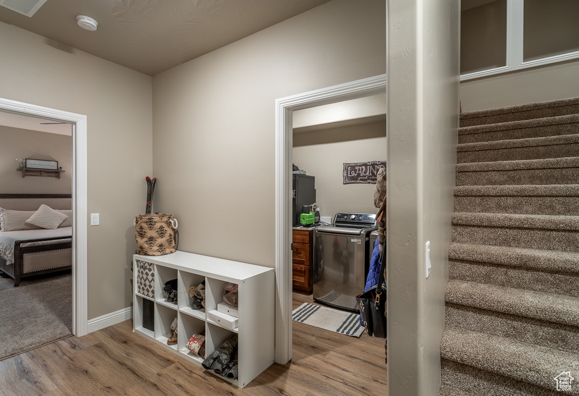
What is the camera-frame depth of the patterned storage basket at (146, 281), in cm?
265.8
